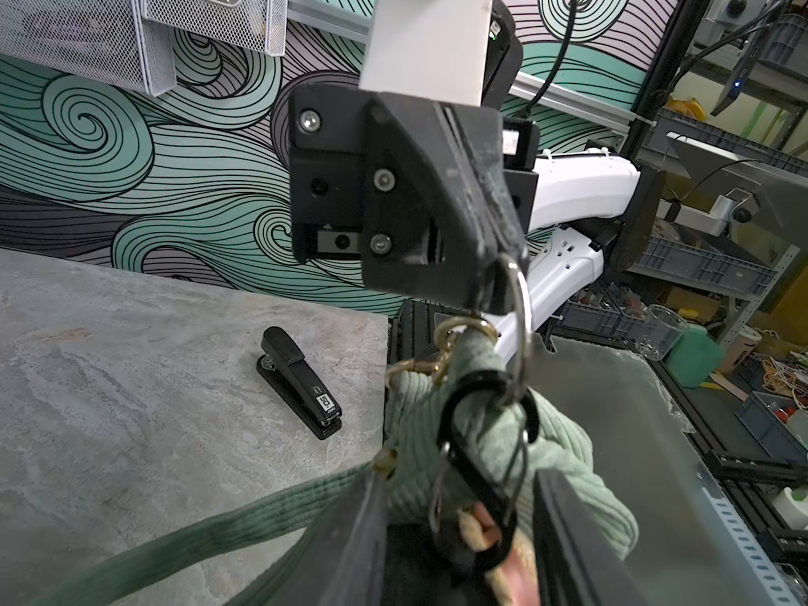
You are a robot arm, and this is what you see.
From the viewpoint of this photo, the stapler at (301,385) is 47 cm away.
